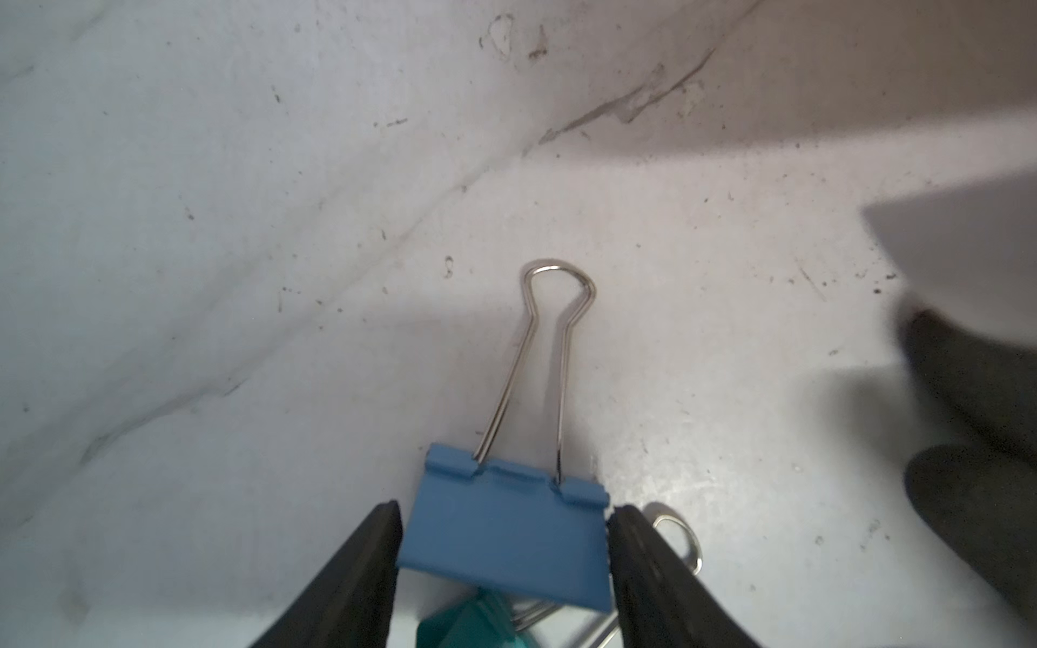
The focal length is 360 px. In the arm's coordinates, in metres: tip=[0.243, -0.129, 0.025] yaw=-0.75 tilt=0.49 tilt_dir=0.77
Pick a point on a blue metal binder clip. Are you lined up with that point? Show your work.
Blue metal binder clip: pixel (507, 542)
Where the gripper would land: (511, 524)
Offset right in the picture ≈ -0.001 m
Offset up in the picture ≈ -0.001 m
Picture right, in the arm's axes = (cos(yaw), sin(yaw)) = (cos(-0.75), sin(-0.75)) = (0.732, -0.682)
Picture up, in the arm's axes = (-sin(yaw), cos(yaw)) = (0.682, 0.732)
Move = offset right * picture right + offset up * picture up = -0.001 * (0.732, -0.682) + (-0.001) * (0.682, 0.732) = (-0.001, 0.000) m
Target = tip + move = (0.243, -0.129) + (-0.001, 0.000) = (0.242, -0.129) m
Length of the move = sqrt((-0.001)^2 + 0.000^2) = 0.001 m
Lined up (within 0.02 m)? 0.001 < 0.02, so yes
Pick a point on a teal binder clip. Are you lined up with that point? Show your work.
Teal binder clip: pixel (471, 622)
Where the gripper would land: (511, 524)
Offset right in the picture ≈ -0.011 m
Offset up in the picture ≈ -0.025 m
Picture right, in the arm's axes = (cos(yaw), sin(yaw)) = (cos(-0.75), sin(-0.75)) = (0.732, -0.682)
Picture up, in the arm's axes = (-sin(yaw), cos(yaw)) = (0.682, 0.732)
Move = offset right * picture right + offset up * picture up = -0.011 * (0.732, -0.682) + (-0.025) * (0.682, 0.732) = (-0.025, -0.011) m
Target = tip + move = (0.243, -0.129) + (-0.025, -0.011) = (0.218, -0.140) m
Length of the move = sqrt((-0.025)^2 + (-0.011)^2) = 0.027 m
Lined up (within 0.02 m)? 0.027 >= 0.02, so no
